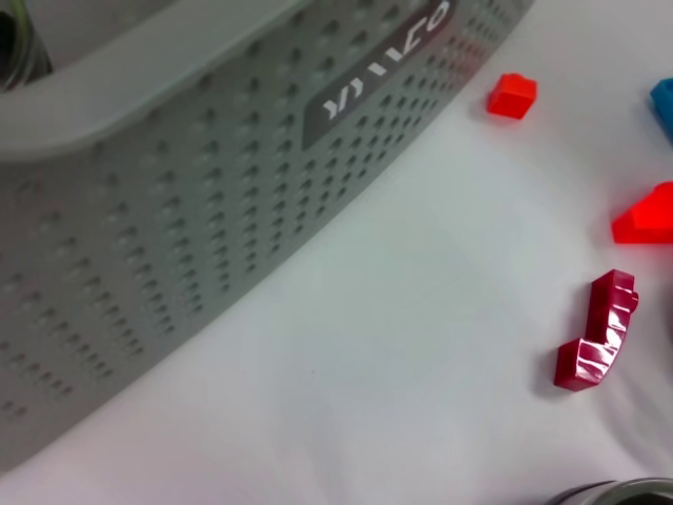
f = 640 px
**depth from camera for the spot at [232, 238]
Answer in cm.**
I'd say 16.8 cm.

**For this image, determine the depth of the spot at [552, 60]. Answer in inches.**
11.8 in.

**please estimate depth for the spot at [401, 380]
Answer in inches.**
9.2 in or so.

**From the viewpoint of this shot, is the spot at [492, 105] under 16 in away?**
yes

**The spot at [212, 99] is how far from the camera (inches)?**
It's roughly 4.3 in from the lens.

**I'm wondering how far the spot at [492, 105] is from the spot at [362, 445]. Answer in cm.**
Around 15.4 cm, point to point.

